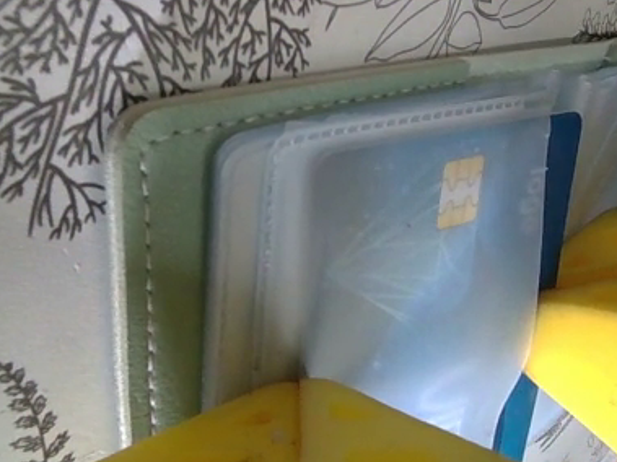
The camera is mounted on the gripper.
Q: Hey, which is nearer the camera, the blue credit card near (414, 254) or the surface at (240, 90)?
A: surface at (240, 90)
Q: What's the depth of the surface at (7, 213) in this frame, in centimetres?
A: 6.2
Q: Is the camera closer to the surface at (83, 238) than to the surface at (562, 36)?
A: yes
